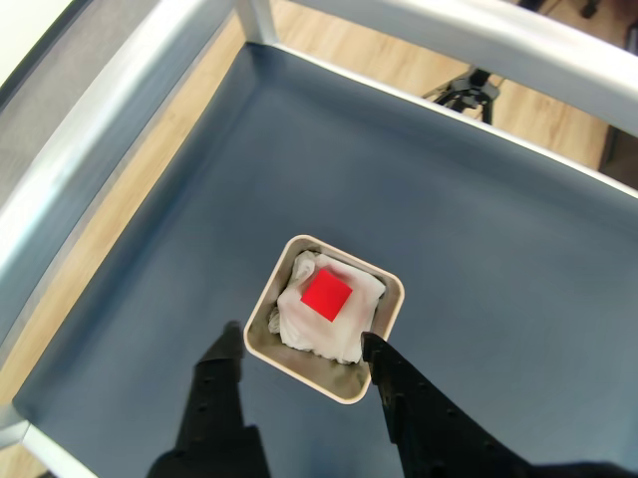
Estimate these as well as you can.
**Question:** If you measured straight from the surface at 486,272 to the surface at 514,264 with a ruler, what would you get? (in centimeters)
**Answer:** 2.8cm

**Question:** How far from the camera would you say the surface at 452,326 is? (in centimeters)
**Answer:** 22.1cm

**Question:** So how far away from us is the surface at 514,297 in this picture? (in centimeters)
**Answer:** 22.4cm

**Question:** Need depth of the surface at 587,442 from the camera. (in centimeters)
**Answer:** 20.0cm

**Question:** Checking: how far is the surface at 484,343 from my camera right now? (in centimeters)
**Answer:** 21.8cm

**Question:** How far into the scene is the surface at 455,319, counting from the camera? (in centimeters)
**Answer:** 22.2cm

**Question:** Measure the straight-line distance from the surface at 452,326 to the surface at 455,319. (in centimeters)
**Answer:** 0.7cm

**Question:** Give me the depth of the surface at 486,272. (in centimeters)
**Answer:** 22.9cm

